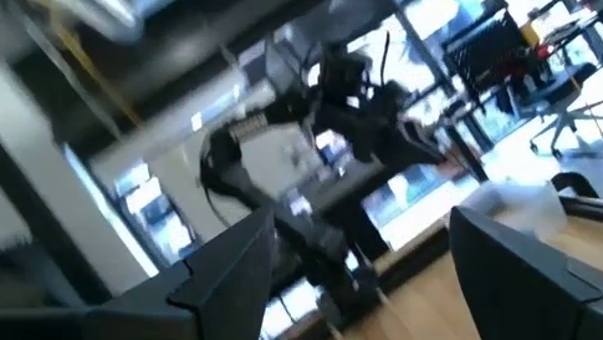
For the point at (x=15, y=265) and the point at (x=83, y=37), whose distance to the camera is larger?

the point at (x=83, y=37)

In this photo, does the point at (x=537, y=116) lie less than 200 cm from the point the shot was taken from? Answer yes or no.

no

Given the point at (x=407, y=285) and the point at (x=197, y=1), return the one farther from the camera.

the point at (x=197, y=1)

Say the depth of the point at (x=66, y=192).

345 cm

What depth does the camera see the point at (x=507, y=108) at?

329 cm

